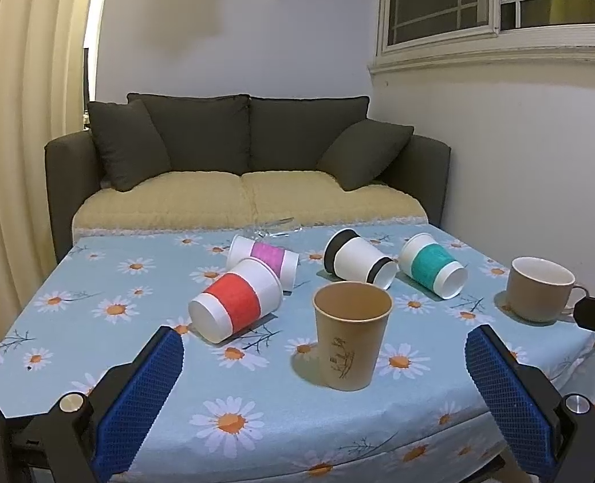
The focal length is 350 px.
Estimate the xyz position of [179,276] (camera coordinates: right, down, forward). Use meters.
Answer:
(-0.182, 0.054, 0.524)

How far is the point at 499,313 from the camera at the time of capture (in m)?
0.44

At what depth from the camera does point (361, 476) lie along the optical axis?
0.30 meters

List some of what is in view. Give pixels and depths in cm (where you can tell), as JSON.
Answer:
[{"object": "pink cup", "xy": [268, 257]}, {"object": "black-banded cup", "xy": [359, 257], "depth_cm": 49.5}, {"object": "brown paper cup", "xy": [351, 344], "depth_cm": 28.6}, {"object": "red cup", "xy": [237, 300], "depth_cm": 37.3}, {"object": "mug", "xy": [538, 288], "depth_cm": 38.2}, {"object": "teal cup", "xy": [431, 271], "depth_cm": 47.9}]

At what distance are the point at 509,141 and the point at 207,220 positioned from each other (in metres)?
0.92

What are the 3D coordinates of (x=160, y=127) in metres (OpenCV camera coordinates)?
(-0.572, -0.464, 1.332)

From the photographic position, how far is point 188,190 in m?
1.13

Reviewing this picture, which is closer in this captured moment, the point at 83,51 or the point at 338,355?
the point at 338,355

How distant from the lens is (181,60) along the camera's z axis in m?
1.46

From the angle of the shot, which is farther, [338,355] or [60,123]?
[60,123]

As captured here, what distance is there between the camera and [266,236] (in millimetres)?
547

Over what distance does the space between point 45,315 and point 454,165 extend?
122.4cm

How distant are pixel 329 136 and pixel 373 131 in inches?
9.95

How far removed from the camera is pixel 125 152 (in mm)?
1082

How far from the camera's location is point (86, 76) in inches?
57.31

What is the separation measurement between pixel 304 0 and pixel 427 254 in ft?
5.12

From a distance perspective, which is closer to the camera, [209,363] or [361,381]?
[361,381]

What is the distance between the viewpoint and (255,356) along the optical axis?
360 mm
